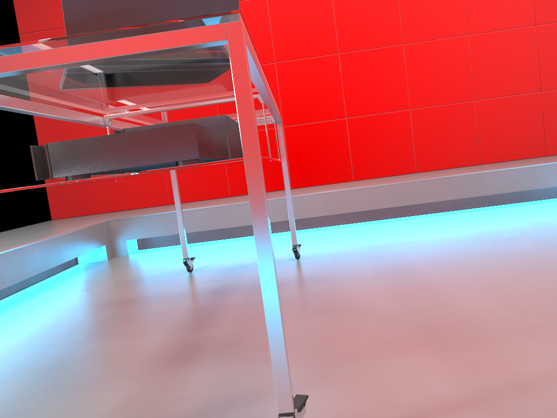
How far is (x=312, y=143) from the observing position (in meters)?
3.82

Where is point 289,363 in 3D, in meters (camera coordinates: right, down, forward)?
(0.03, 0.36, 1.13)

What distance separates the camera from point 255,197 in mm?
724

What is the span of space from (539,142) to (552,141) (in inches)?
4.0

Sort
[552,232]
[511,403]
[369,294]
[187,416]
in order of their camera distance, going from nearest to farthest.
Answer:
[511,403] < [187,416] < [369,294] < [552,232]

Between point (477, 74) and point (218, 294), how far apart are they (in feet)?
9.55

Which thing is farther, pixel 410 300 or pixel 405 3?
pixel 405 3

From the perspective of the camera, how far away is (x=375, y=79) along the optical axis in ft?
12.3

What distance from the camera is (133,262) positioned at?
2851 millimetres

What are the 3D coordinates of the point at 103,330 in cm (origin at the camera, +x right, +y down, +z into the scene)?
(-57, 40, 158)

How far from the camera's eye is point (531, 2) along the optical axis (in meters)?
3.65

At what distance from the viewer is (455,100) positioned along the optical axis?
375 centimetres

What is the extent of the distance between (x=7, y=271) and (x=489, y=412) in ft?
6.36

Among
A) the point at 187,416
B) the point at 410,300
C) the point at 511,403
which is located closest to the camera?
the point at 511,403

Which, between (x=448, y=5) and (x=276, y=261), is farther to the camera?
(x=448, y=5)

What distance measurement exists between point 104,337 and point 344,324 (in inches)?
29.4

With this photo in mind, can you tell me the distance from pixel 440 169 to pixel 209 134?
2.98m

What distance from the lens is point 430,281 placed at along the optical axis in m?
1.64

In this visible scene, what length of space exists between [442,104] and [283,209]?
1.63 meters

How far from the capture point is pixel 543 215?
103 inches

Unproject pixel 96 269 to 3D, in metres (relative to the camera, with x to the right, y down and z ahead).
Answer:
(-1.06, 0.35, 2.79)

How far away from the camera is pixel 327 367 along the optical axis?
1.08m
